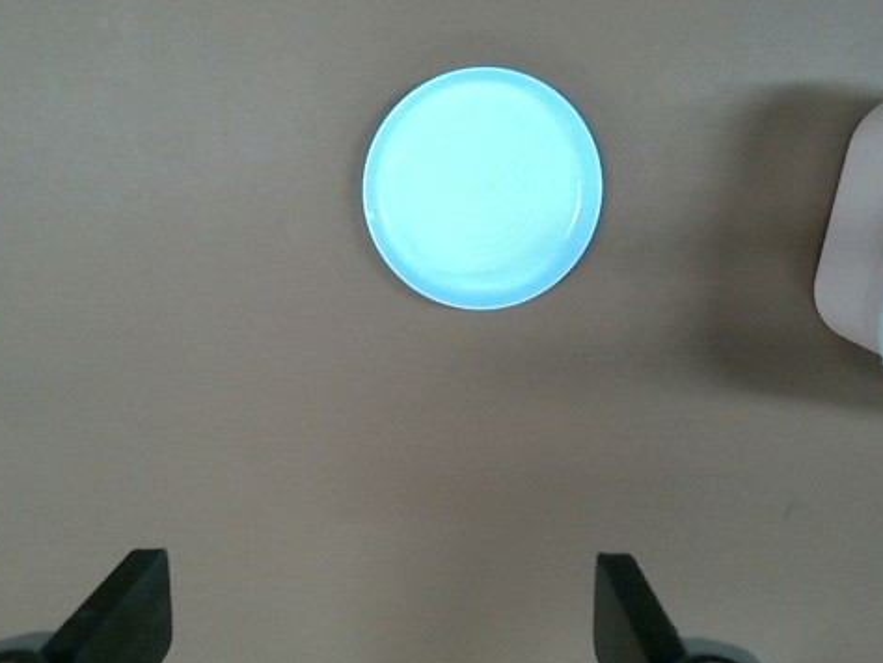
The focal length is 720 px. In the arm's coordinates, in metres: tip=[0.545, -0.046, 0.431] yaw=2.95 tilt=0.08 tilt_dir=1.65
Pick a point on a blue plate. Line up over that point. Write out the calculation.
Blue plate: pixel (481, 177)
Going straight down, the gripper lands at: (403, 309)
Error right in the picture ~ 0.065 m
Error up in the picture ~ 0.106 m
Picture right, in the arm's axes = (cos(yaw), sin(yaw)) = (cos(2.95), sin(2.95)) = (-0.982, 0.190)
Picture up, in the arm's axes = (-sin(yaw), cos(yaw)) = (-0.190, -0.982)
Move = error right * picture right + error up * picture up = 0.065 * (-0.982, 0.190) + 0.106 * (-0.190, -0.982) = (-0.084, -0.092) m
Goal = tip + move = (0.545, -0.046) + (-0.084, -0.092) = (0.461, -0.138) m
Length of the move = sqrt((-0.084)**2 + (-0.092)**2) = 0.125 m
Lined up before the move (within 0.02 m)? 0.125 >= 0.02, so no
